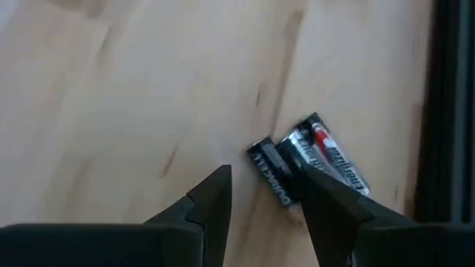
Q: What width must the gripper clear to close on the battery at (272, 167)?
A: ~1.2 centimeters
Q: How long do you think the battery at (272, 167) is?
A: ~3.1 centimeters
